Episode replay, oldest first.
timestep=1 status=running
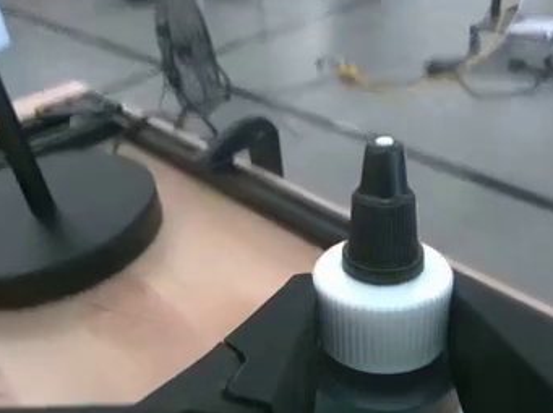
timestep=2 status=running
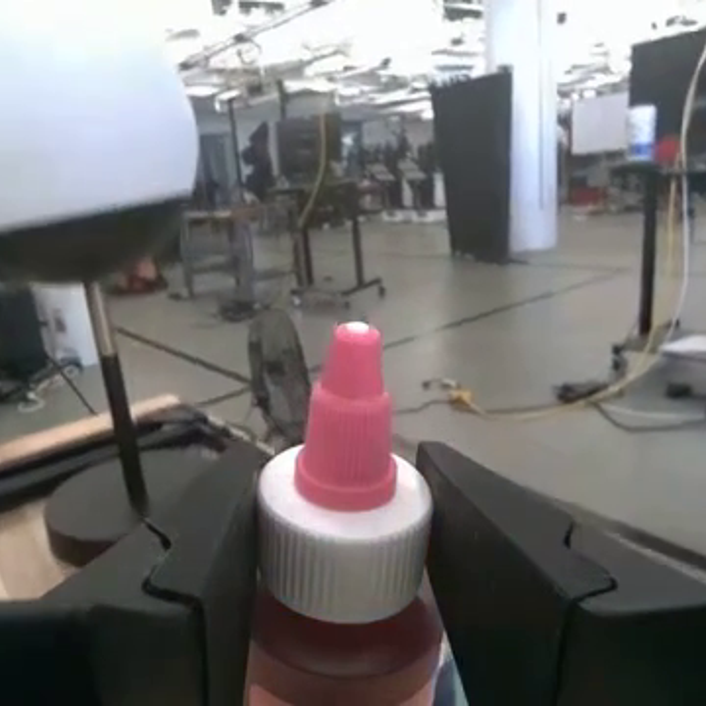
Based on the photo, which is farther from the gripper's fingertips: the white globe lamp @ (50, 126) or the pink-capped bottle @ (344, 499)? the white globe lamp
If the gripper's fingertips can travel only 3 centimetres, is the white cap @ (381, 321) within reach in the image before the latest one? yes
